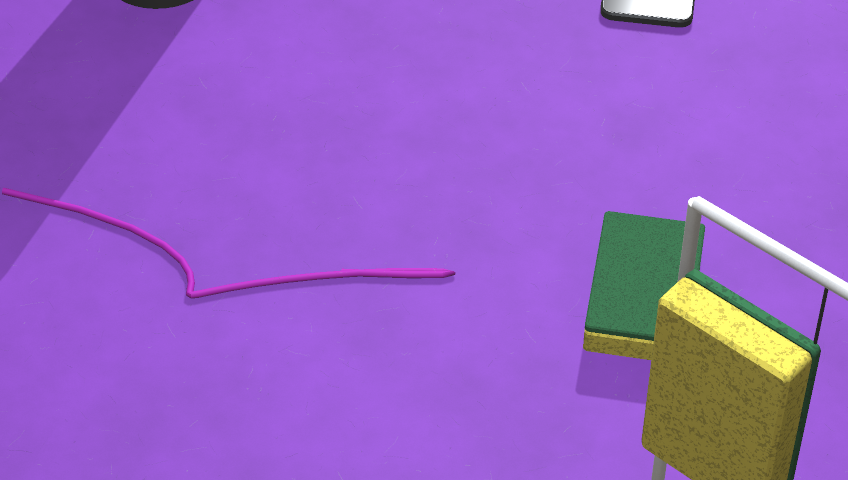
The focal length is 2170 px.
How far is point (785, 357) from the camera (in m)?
0.955
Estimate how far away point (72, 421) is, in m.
1.373
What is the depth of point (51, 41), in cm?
161.4
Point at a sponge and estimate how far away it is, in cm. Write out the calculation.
Location: (726, 385)
Opposite edges: (651, 365), (810, 399)
Span in pixels = √((810 - 651)² + (399 - 365)²) = 163 px
Physical span ≈ 7.6 cm
Depth = focal length · physical span / span in pixels = 2170 · 7.6 / 163 = 101.2 cm
